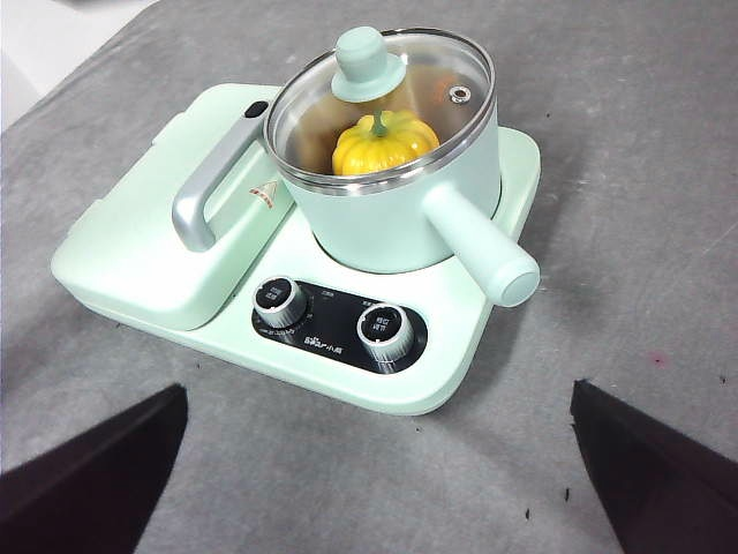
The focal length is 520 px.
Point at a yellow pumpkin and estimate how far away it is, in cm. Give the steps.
Location: (388, 139)
Edge pixels: (332, 156), (427, 124)
Apparent size = √((427 − 332)² + (156 − 124)²) = 100 px
True size ≈ 7.5 cm
Distance = focal length × true size / apparent size = 520 × 7.5 / 100 = 39.0 cm
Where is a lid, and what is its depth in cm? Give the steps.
Location: (347, 85)
Edge pixels: (380, 34), (380, 189)
Apparent size = 189 − 34 = 155 px
True size ≈ 9.6 cm
Distance = focal length × true size / apparent size = 520 × 9.6 / 155 = 32.2 cm
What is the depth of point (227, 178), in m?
0.399
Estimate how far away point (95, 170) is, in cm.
66.7
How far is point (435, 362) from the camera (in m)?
0.320
